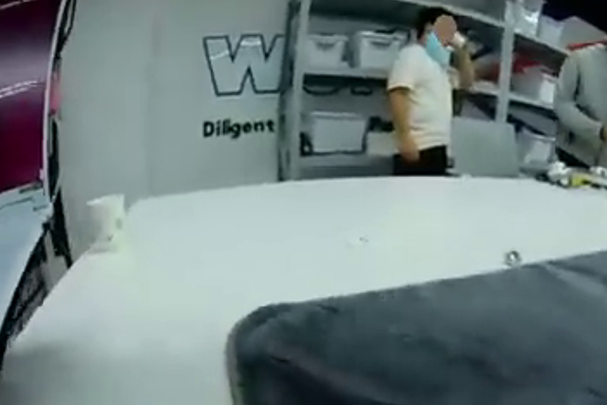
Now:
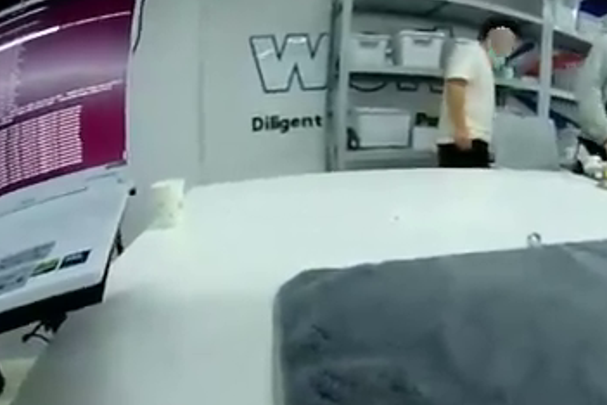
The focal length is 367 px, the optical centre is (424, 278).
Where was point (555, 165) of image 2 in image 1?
[515, 171]
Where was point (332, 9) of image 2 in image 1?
[289, 9]
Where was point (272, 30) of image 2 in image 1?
[226, 31]
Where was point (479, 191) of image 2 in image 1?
[444, 202]
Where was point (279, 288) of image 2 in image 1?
[231, 328]
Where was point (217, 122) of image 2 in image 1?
[168, 127]
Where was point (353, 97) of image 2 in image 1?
[307, 101]
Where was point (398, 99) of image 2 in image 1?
[353, 103]
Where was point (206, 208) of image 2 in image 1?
[152, 223]
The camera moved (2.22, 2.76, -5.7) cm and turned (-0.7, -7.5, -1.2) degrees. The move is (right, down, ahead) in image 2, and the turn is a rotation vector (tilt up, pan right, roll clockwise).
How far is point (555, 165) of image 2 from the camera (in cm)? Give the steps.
Same point in image 1: (515, 171)
Lens distortion: too large to triangulate
Estimated depth ≈ 227.7 cm
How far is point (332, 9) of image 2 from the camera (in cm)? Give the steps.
Same point in image 1: (289, 9)
Lens distortion: too large to triangulate
Estimated depth ≈ 214.7 cm
